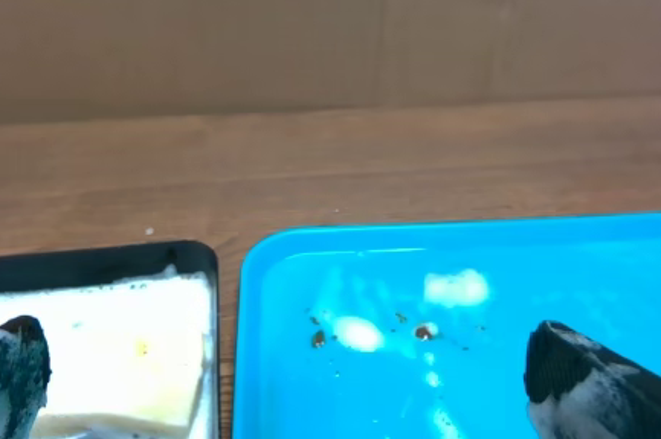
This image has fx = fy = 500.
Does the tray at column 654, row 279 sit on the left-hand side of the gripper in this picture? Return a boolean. false
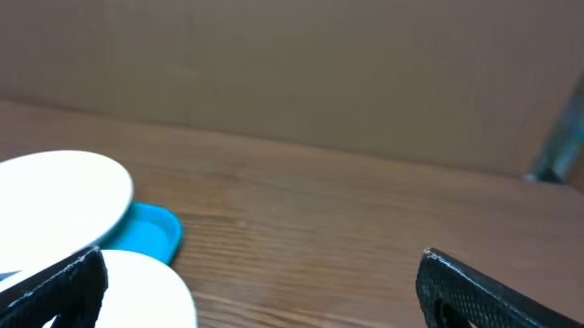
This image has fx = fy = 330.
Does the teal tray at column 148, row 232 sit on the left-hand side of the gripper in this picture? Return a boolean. true
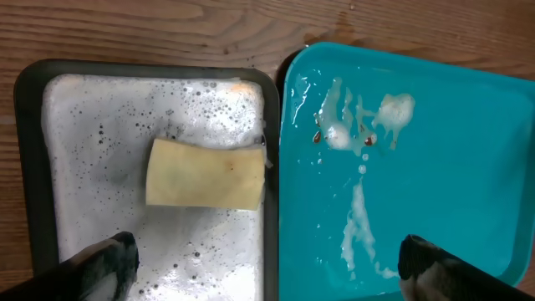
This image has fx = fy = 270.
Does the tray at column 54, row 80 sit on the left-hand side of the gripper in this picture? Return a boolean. true
